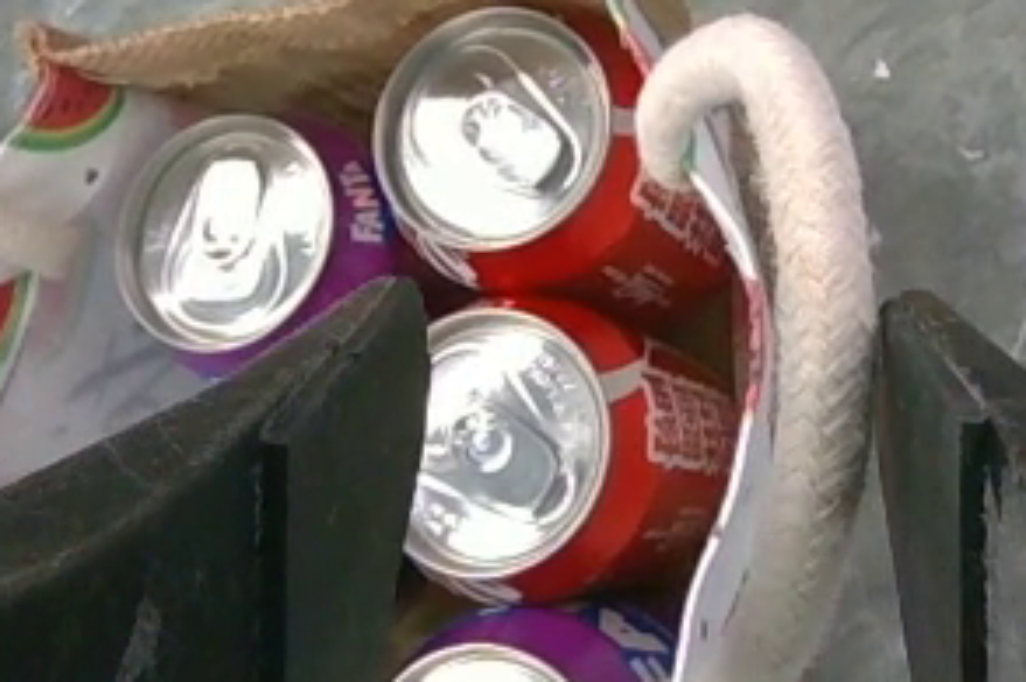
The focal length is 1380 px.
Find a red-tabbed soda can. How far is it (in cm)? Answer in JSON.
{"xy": [579, 449], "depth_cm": 27.4}
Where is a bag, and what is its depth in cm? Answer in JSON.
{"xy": [26, 361], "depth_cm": 31.2}
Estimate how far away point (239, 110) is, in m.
0.32
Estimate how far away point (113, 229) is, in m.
0.32
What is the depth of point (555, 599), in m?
0.28
